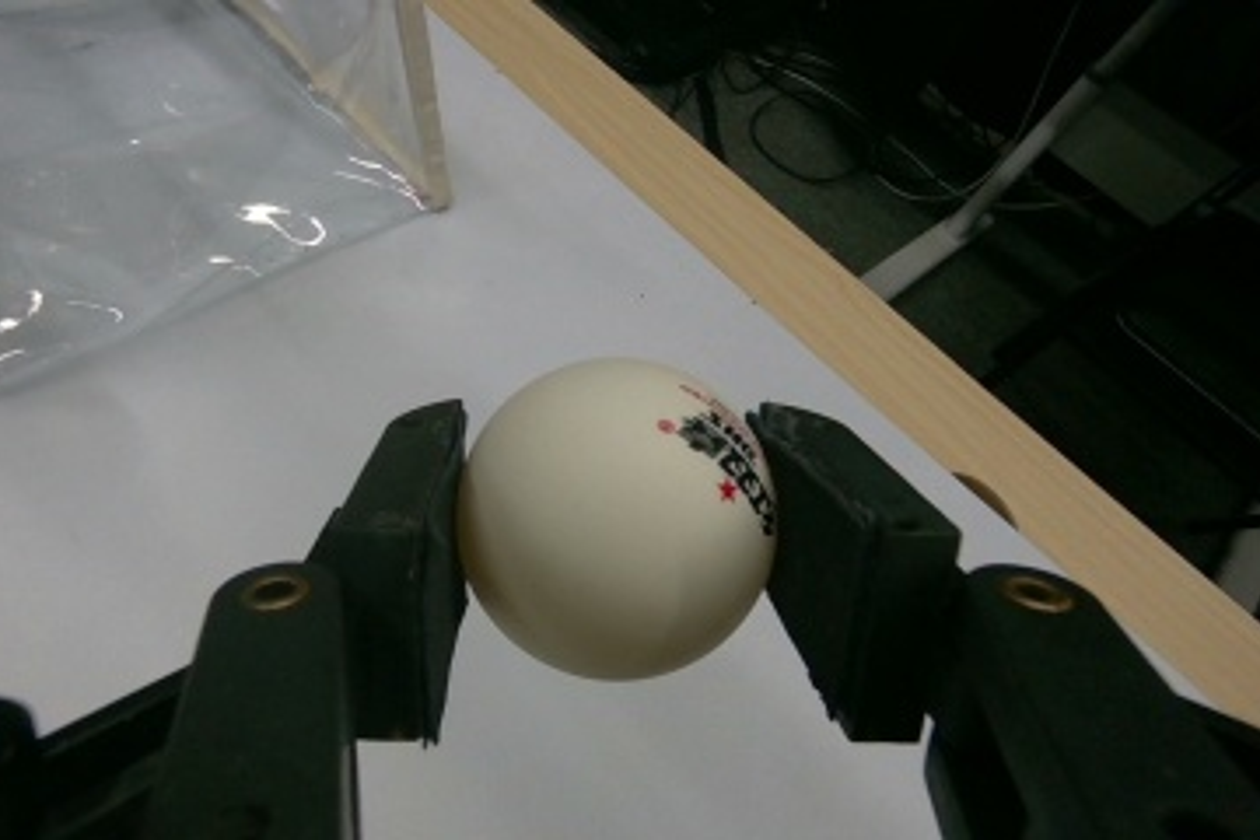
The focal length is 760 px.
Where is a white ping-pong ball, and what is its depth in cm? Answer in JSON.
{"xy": [614, 491], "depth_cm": 8.0}
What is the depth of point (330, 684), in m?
0.058
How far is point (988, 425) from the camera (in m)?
0.400
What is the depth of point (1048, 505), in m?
0.380
